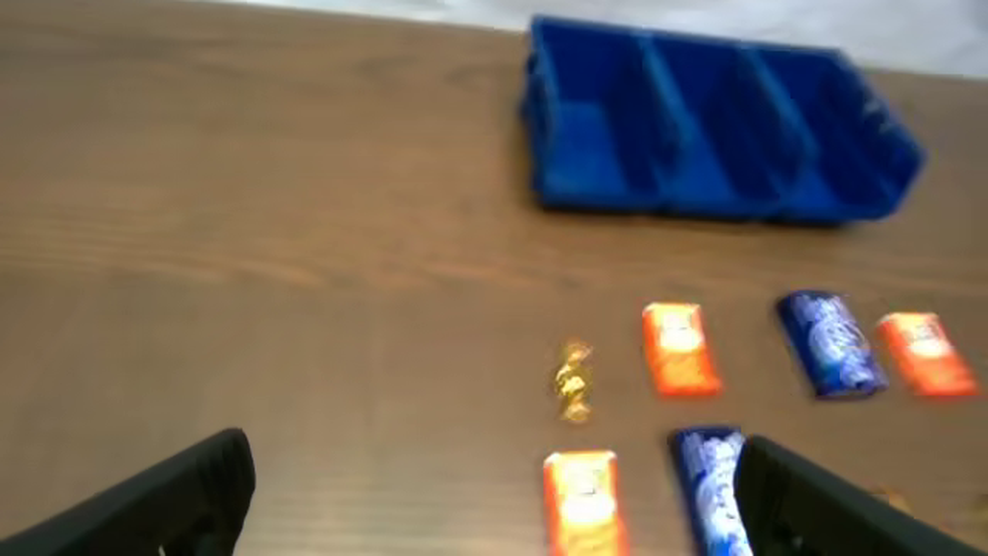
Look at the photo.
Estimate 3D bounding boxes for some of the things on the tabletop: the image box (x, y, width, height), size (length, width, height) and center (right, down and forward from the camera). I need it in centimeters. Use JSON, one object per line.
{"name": "blue snack packet", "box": [777, 290, 111, 108], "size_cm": [7.6, 4.0, 2.7], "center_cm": [23.1, 4.7, 35.1]}

